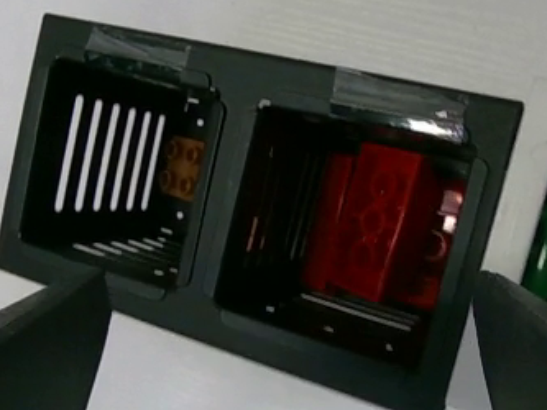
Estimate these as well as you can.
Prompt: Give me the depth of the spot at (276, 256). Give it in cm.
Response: I'd estimate 26.7 cm.

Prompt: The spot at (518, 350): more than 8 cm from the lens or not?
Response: yes

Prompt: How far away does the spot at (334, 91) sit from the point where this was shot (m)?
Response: Somewhere near 0.215 m.

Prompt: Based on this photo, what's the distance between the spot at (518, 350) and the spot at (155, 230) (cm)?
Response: I'd say 26.0 cm.

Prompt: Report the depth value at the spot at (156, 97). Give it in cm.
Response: Roughly 32.7 cm.

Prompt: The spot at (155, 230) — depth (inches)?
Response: It's 13.8 in away.

